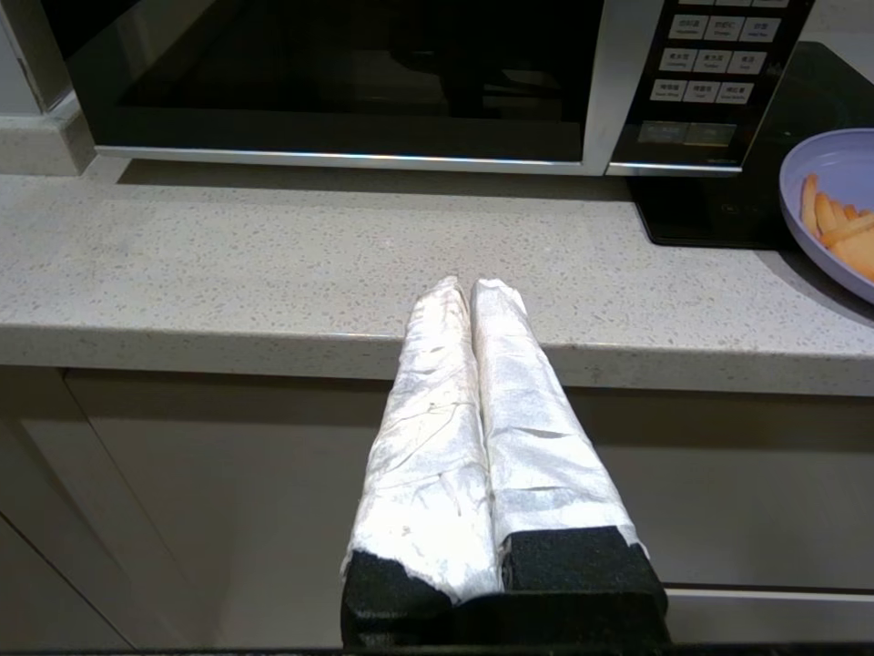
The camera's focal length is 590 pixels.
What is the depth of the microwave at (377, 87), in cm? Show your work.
Physical size ≈ 47.9 cm
Opposite edges: (75, 87), (776, 87)
Apparent size = 776 - 75 = 701 px
Distance = focal length × physical size / apparent size = 590 × 47.9 / 701 = 40.3 cm
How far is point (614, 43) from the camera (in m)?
0.369
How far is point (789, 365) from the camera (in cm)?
35.8
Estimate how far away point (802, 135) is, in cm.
53.9
